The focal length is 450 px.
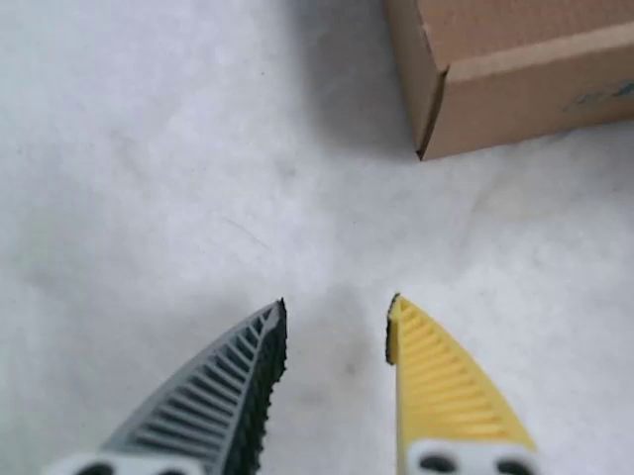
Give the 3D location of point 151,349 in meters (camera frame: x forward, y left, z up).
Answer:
(0.194, 0.068, -0.050)

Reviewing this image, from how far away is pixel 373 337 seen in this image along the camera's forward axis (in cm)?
18.2

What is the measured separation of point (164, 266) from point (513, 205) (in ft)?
0.487

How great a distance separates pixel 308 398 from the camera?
182mm

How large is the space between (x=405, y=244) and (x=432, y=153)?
0.038 metres

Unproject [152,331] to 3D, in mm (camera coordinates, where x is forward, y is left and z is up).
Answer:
(195, 68, -43)

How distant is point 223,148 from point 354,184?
0.060 m

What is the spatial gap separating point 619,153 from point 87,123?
0.226 m

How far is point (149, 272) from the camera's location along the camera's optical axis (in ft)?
0.648

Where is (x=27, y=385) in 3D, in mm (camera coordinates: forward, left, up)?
(198, 124, -67)

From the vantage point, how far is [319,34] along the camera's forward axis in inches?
7.84

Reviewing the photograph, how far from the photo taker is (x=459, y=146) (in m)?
0.178

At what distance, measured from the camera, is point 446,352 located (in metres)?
0.102

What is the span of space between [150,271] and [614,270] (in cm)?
18.8

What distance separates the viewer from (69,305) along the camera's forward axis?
0.656 feet

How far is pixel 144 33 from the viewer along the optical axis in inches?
8.18

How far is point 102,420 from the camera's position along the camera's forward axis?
0.193 metres

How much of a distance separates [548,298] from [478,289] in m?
0.026
